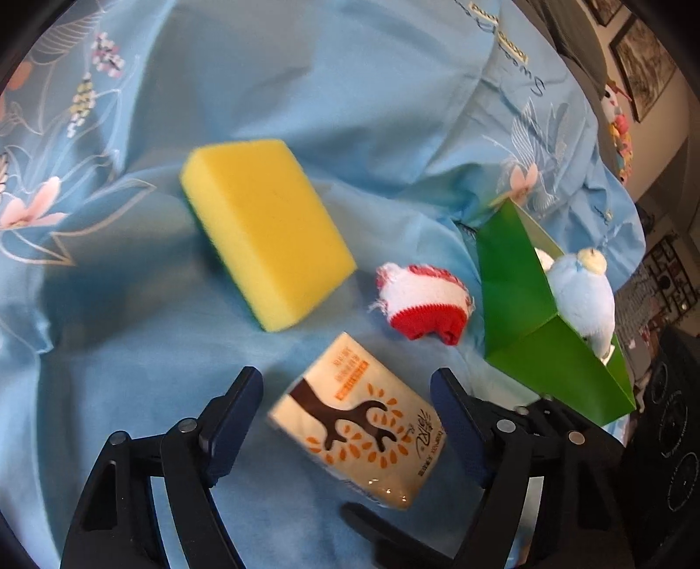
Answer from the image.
Give me the depth of the light blue flowered cloth at (351,109). (in centimetres)
17.4
How far is the cream tissue pack at (358,433) from me, looking through this camera, in centimetres?
9.8
Checking: how far is the green box at (526,315) from my camera right now, in centimetres?
16.7
The surface at (365,317): more than 10 cm from the lens or not?
Yes
is the camera less than 5 cm away from the yellow sponge at (266,232)
No
